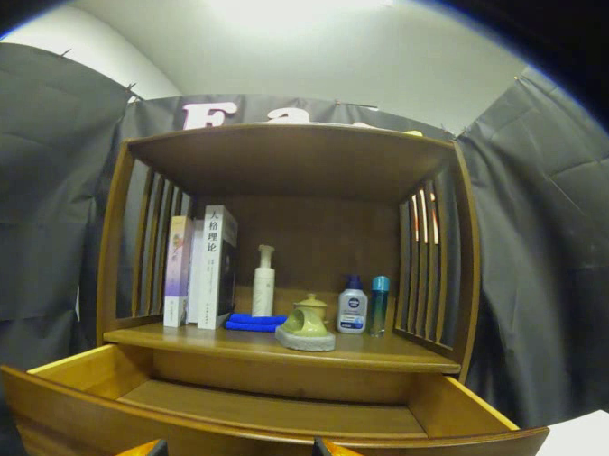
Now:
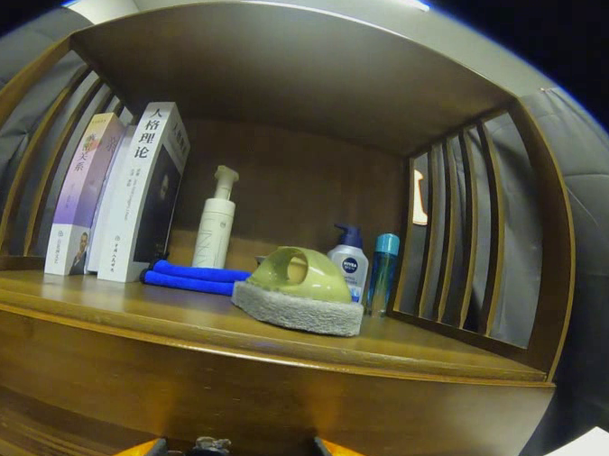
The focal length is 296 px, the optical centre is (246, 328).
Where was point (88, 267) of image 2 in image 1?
[189, 319]
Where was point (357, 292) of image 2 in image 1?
[361, 320]
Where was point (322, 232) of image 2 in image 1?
[336, 279]
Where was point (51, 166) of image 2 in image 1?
[153, 252]
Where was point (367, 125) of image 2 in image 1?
[359, 189]
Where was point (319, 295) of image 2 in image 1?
[309, 334]
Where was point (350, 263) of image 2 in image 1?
[354, 301]
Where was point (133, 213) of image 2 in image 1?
[215, 287]
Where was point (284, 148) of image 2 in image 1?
[304, 214]
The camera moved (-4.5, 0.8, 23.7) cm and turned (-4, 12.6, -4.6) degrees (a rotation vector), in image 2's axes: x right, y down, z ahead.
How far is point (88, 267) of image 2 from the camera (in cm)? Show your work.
In image 1: (189, 319)
Lens distortion: too large to triangulate
Estimated depth ≈ 31.2 cm
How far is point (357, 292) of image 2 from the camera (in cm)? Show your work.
In image 1: (361, 320)
Lens distortion: too large to triangulate
Estimated depth ≈ 39.1 cm
